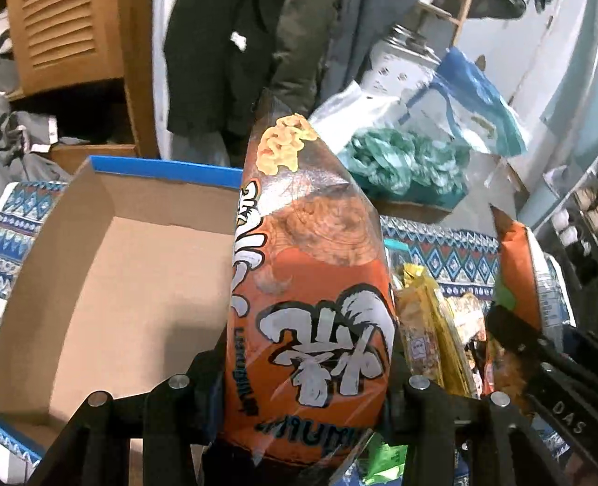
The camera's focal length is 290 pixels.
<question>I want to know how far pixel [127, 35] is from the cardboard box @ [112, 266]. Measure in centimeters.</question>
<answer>51.5</answer>
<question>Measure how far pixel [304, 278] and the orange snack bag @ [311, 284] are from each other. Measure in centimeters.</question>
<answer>0.3</answer>
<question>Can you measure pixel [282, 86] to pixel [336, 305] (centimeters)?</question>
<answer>47.0</answer>
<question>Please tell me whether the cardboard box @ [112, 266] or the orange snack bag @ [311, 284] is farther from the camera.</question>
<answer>cardboard box</answer>
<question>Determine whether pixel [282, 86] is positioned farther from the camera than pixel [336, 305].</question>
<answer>Yes</answer>
